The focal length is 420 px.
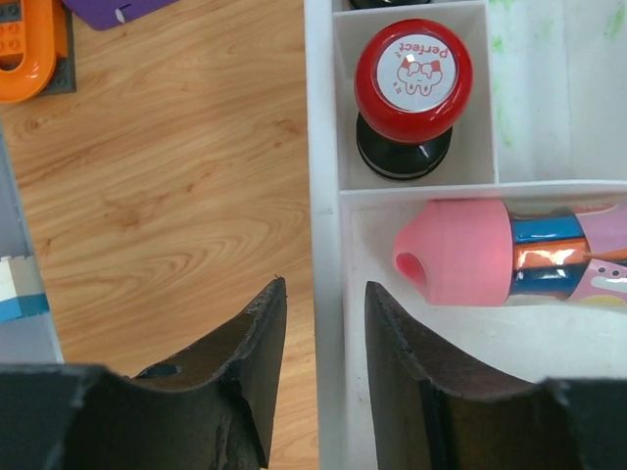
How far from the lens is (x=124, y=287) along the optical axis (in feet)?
1.398

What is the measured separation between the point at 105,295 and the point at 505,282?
39.6 cm

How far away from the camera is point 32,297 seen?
0.438 m

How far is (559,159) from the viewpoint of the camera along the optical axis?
0.184 m

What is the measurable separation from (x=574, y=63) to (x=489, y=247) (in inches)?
3.85

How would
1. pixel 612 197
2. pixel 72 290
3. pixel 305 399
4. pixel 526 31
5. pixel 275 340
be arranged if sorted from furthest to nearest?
pixel 72 290 > pixel 305 399 > pixel 526 31 > pixel 612 197 > pixel 275 340

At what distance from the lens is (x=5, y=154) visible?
18.79 inches

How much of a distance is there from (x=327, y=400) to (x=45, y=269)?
1.336ft

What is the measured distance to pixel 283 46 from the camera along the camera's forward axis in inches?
16.28

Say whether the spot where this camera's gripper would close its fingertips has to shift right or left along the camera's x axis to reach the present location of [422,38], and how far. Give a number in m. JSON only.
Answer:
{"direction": "right", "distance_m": 0.028}

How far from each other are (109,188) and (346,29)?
1.167 ft

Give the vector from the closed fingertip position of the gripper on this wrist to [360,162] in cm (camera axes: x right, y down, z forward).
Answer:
(1.5, -4.9, 2.5)

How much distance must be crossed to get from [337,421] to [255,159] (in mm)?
313

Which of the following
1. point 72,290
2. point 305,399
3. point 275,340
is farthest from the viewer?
point 72,290

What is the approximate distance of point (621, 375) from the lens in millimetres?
182

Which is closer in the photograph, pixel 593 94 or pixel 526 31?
pixel 593 94

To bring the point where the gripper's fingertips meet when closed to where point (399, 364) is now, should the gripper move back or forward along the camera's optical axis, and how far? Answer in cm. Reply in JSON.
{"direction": "back", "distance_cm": 7.0}

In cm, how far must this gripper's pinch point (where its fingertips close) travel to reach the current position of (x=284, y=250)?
25.9

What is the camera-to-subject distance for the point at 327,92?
14.4 cm

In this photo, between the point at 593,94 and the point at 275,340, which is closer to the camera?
the point at 275,340

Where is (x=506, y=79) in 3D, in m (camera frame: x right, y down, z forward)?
(0.088, -0.071, 0.190)

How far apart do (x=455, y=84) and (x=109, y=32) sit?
0.436m

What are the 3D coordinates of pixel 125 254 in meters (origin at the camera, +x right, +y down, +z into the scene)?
(-0.187, 0.019, 0.427)

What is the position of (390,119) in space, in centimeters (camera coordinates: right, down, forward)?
(2.3, -3.4, 12.4)

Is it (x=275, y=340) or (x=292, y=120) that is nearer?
(x=275, y=340)

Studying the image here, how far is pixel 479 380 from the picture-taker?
0.220ft

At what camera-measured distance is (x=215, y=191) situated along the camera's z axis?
1.370 ft
